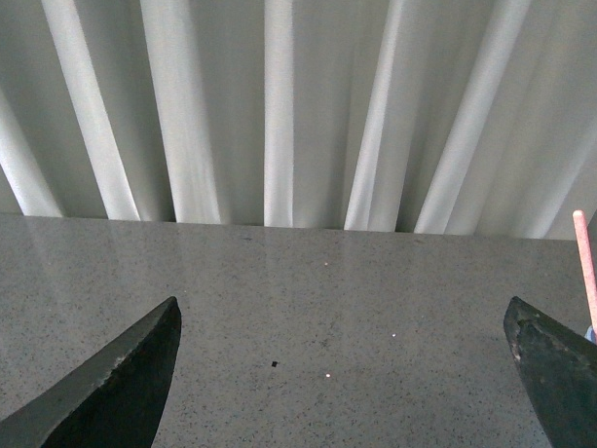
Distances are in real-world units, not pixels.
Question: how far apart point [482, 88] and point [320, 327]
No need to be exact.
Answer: 367 mm.

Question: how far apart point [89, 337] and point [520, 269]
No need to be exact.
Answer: 588 mm.

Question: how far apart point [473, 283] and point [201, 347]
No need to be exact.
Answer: 374 mm.

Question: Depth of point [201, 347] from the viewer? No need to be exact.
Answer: 434 mm.

